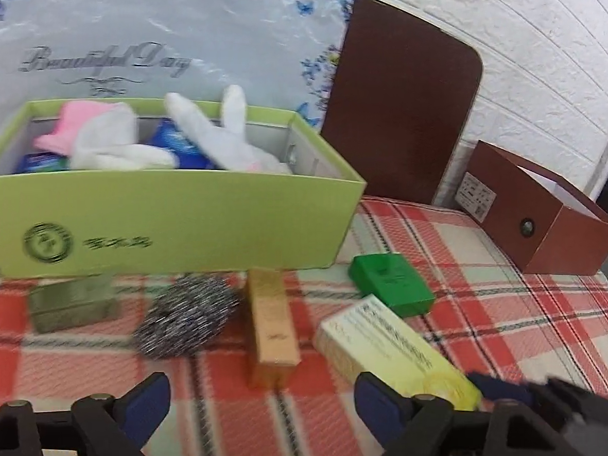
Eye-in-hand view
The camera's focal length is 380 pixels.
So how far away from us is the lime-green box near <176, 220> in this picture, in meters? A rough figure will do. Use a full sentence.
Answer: The z-distance from the camera to the lime-green box near <176, 220> is 0.25 meters.
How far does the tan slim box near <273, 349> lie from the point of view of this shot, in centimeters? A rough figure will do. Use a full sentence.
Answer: The distance from the camera to the tan slim box near <273, 349> is 22 centimeters.
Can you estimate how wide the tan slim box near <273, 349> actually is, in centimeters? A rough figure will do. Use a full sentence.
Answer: The tan slim box near <273, 349> measures 3 centimeters across.
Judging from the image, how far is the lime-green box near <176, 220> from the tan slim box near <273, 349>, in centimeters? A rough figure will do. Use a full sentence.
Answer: The distance separating the lime-green box near <176, 220> and the tan slim box near <273, 349> is roughly 11 centimeters.
